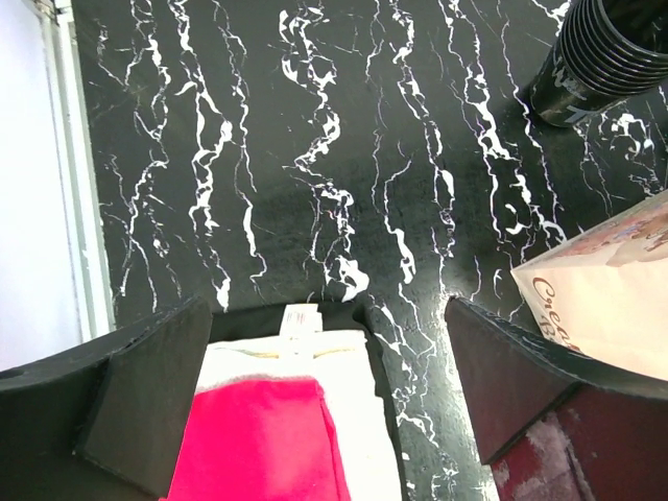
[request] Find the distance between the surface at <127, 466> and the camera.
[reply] Approx. 89 millimetres.
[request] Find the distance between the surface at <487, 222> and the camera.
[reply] Approx. 387 millimetres.
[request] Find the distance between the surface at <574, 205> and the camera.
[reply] Approx. 385 millimetres.
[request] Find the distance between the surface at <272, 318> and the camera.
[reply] Approx. 358 millimetres.
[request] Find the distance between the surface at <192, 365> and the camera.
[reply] Approx. 129 millimetres.
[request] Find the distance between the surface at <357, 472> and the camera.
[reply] Approx. 329 millimetres.
